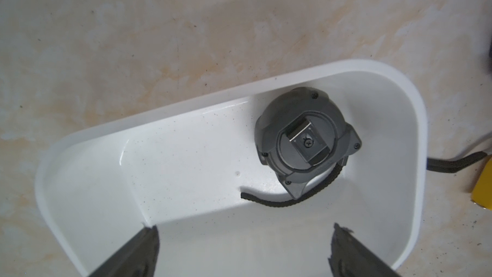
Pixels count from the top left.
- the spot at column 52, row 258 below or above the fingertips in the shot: below
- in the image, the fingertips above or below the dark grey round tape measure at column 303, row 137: below
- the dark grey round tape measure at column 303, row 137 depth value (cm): 12.8
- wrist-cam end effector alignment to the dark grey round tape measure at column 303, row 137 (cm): right 4.6, up 2.6
